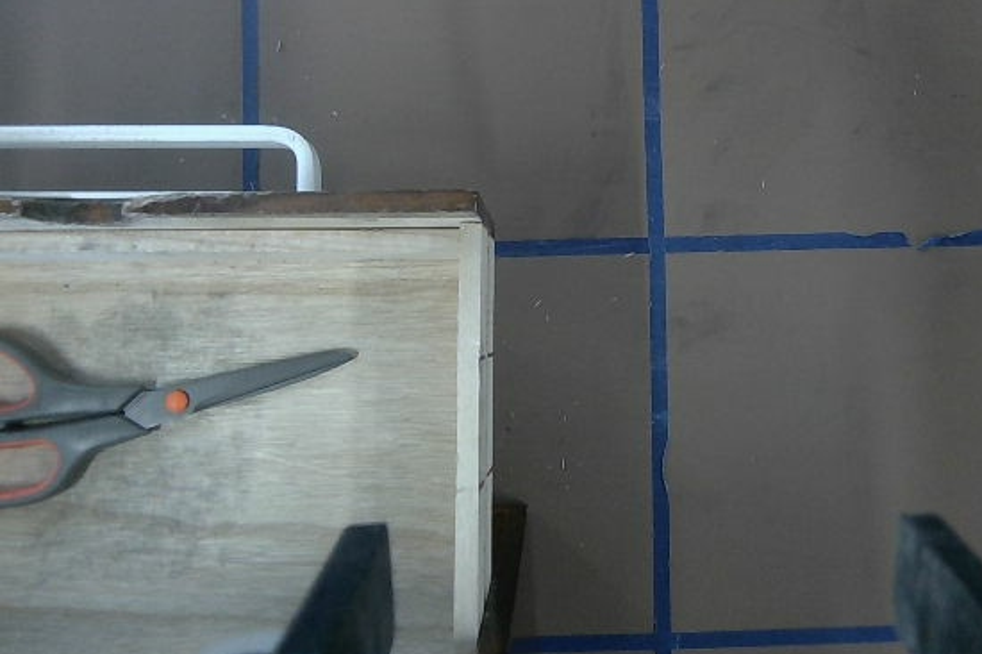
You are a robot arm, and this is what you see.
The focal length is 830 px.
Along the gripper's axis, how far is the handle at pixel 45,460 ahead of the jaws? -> 20.8 cm
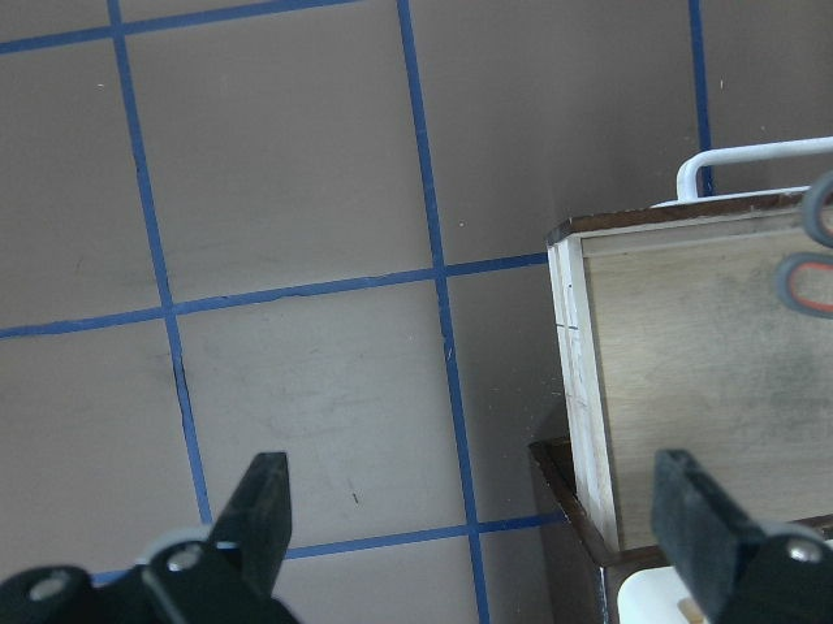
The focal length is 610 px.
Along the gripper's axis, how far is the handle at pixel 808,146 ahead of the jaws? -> 25.0 cm
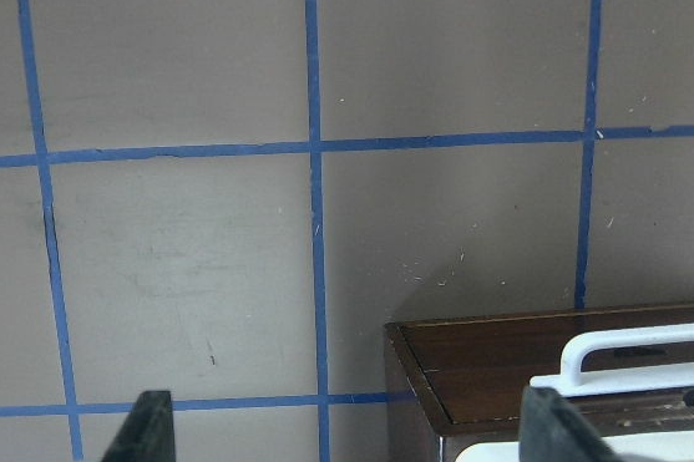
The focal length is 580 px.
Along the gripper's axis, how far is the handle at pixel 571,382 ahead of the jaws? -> 20.8 cm
